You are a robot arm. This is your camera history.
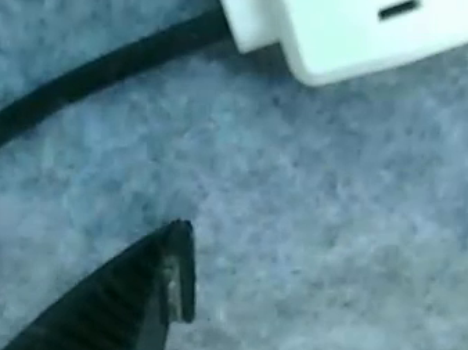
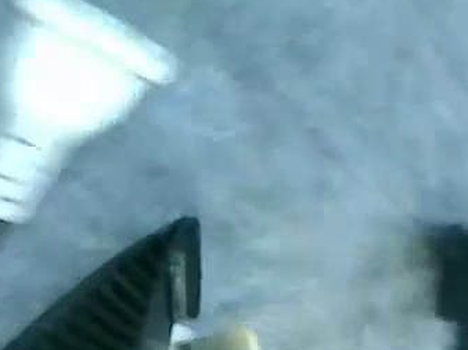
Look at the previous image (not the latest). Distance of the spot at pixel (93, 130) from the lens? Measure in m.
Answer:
0.114 metres
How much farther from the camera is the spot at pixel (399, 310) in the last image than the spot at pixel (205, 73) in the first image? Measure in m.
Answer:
0.022 metres
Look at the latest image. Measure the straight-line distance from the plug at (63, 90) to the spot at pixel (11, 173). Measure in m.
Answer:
0.019 metres
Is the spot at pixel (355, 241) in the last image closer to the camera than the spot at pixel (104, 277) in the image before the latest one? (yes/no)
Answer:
No
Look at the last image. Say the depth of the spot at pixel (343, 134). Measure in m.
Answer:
0.119 metres
